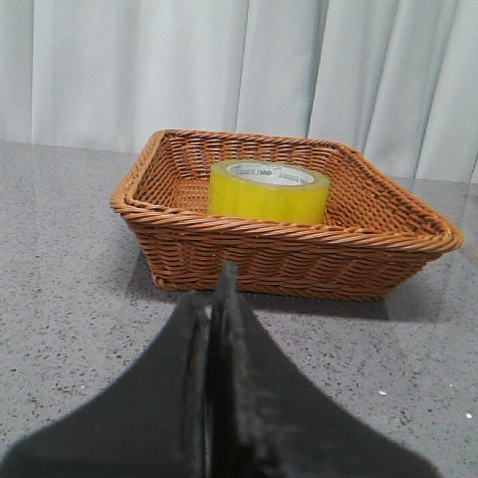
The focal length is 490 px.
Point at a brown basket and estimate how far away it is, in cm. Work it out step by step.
Pixel: (378, 236)
Edges: (112, 206), (452, 225)
Apparent size = √((452 − 112)² + (225 − 206)²) = 341 px
Physical size ≈ 23.7 cm
Distance from the camera = focal length × physical size / apparent size = 490 × 23.7 / 341 = 34.1 cm
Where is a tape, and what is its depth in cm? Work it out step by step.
Pixel: (248, 188)
Edges: (209, 184), (327, 197)
Apparent size = √((327 − 209)² + (197 − 184)²) = 119 px
Physical size ≈ 10.5 cm
Distance from the camera = focal length × physical size / apparent size = 490 × 10.5 / 119 = 43.2 cm
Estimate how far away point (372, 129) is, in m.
0.785
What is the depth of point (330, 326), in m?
0.329
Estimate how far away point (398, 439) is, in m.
0.236
